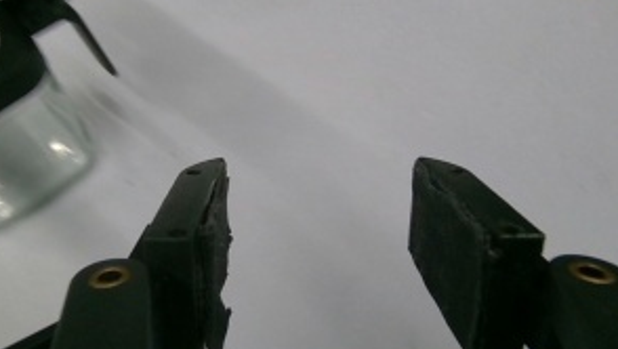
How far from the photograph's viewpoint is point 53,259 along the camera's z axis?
21.6 cm

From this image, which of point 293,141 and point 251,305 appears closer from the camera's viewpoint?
point 251,305

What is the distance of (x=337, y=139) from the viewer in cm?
26.3

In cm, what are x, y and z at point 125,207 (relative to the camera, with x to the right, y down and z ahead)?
(-9.6, 1.7, 23.2)

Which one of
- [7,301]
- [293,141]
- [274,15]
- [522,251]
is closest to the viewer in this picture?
[522,251]

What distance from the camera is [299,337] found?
20.8 cm

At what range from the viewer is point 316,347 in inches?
8.14

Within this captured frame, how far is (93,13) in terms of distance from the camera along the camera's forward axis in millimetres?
300

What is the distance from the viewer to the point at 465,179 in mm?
89

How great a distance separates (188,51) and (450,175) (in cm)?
23.7

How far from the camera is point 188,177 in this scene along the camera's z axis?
3.71 inches

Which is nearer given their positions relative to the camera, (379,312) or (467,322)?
(467,322)

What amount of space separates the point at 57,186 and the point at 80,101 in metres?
0.058

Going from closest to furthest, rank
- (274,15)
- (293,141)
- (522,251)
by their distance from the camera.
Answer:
1. (522,251)
2. (293,141)
3. (274,15)

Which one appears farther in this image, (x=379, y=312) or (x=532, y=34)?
(x=532, y=34)

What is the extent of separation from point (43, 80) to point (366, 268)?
169mm

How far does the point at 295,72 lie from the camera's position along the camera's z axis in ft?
0.938

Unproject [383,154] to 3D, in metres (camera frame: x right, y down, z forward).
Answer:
(0.042, -0.011, 0.261)

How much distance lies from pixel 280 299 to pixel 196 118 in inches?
4.54

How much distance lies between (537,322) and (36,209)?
0.768ft

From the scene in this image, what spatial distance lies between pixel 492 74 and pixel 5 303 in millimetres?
302

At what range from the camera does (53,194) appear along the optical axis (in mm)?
232

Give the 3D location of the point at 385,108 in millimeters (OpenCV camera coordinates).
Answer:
(46, -40, 278)
